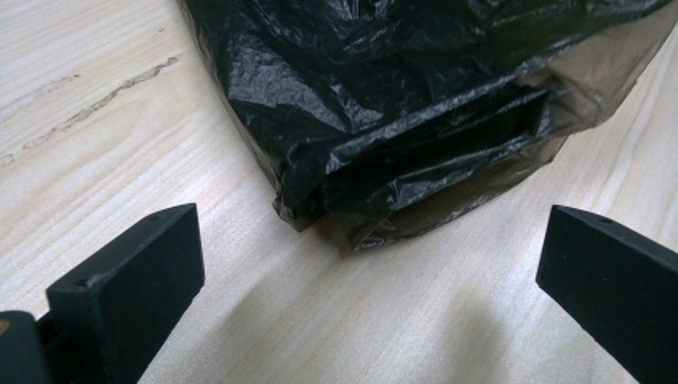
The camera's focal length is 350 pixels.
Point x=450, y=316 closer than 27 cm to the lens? yes
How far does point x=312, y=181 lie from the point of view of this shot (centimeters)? around 9.1 cm
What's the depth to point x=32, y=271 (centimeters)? around 11.6 cm
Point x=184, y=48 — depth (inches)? around 6.7 in
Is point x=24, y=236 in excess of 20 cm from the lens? no
